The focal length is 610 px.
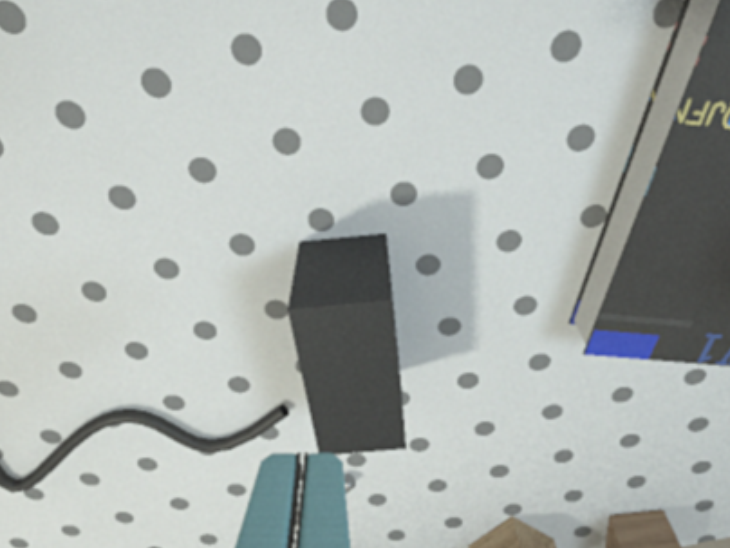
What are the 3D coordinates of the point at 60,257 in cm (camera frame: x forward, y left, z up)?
(23.0, 11.3, 0.6)

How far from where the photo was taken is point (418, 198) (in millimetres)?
217

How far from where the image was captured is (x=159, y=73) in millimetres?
193

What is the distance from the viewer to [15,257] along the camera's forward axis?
0.230 metres

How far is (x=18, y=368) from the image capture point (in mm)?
259

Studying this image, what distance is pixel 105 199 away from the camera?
21.7cm

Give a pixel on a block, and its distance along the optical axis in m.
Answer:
(347,344), 0.198 m

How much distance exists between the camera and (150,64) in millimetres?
192

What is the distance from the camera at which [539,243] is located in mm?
227

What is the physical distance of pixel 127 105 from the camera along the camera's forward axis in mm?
199
